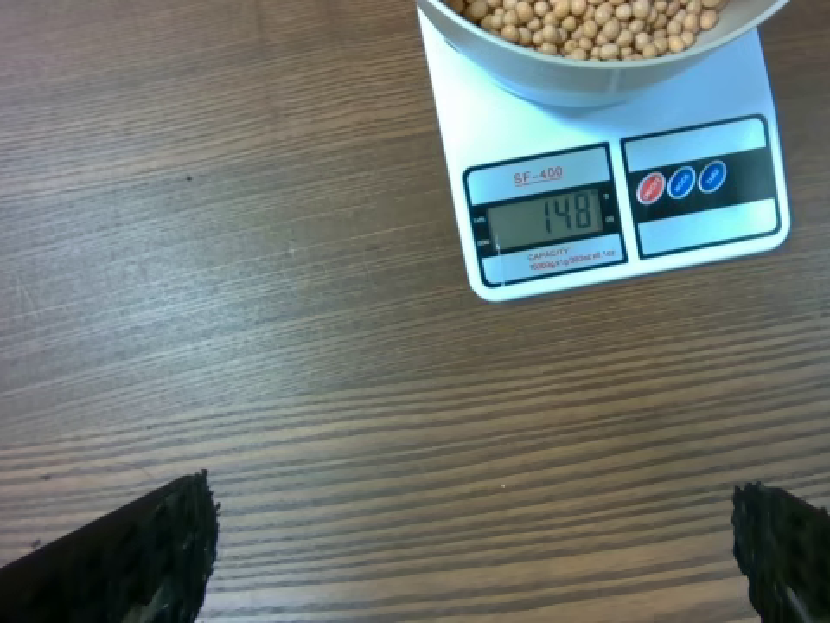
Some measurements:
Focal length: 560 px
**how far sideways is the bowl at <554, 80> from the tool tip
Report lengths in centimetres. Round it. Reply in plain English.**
The arm's lateral step to align the jaws with the bowl at <554, 80> is 2 cm right.

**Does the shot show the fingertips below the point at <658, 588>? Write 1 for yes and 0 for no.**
0.

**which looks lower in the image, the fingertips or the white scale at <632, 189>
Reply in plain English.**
The fingertips are lower in the image.

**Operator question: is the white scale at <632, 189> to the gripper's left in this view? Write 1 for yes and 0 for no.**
0

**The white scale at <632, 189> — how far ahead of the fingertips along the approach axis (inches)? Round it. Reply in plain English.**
The fingertips would draw even with the white scale at <632, 189> after a forward move of 7 in.

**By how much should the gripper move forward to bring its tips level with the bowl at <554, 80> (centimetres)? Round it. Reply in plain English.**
To be level with the bowl at <554, 80>, the gripper must still advance 14 cm.

